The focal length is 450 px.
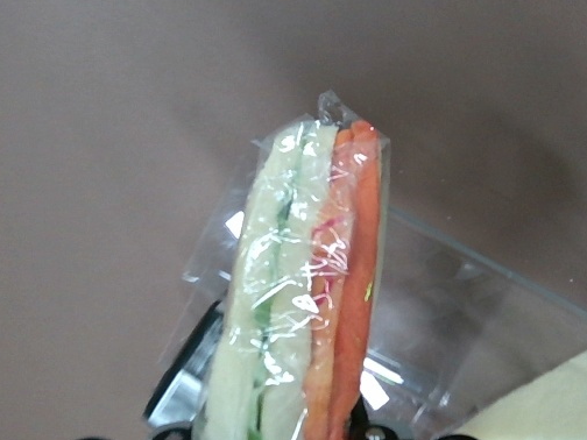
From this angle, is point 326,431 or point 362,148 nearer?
point 326,431

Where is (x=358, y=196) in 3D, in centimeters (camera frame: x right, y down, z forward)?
(2.4, -0.9, 16.7)

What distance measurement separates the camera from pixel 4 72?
0.376 meters

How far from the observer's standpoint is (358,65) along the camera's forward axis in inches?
13.88

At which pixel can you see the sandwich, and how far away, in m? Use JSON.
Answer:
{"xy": [297, 333], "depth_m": 0.136}

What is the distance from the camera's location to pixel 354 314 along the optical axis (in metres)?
0.144

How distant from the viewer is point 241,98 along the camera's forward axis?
362mm

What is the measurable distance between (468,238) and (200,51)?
0.851ft

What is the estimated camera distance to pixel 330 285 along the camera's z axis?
14.6cm

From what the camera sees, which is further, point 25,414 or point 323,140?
point 25,414

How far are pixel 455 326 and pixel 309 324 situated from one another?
26.3 centimetres

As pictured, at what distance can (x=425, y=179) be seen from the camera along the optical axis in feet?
1.164

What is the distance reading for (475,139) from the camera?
34.9cm

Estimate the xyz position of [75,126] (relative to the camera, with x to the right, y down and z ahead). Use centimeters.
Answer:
(-17.5, -7.5, 37.5)

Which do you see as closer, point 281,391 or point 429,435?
point 281,391

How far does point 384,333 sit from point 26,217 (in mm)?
314

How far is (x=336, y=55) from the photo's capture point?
0.353 m

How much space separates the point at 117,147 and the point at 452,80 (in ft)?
0.892
